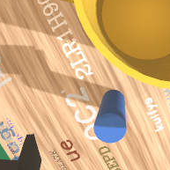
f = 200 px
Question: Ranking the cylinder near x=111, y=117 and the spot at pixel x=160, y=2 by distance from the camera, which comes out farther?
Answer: spot at pixel x=160, y=2

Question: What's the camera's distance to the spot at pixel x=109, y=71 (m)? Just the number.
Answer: 0.183

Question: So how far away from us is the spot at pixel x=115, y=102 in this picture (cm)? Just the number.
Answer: 14.8

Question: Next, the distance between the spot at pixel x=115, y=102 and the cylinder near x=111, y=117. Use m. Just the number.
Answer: 0.024

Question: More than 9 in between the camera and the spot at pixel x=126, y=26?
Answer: nope

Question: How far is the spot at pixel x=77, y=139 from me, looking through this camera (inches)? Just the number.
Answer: 8.0

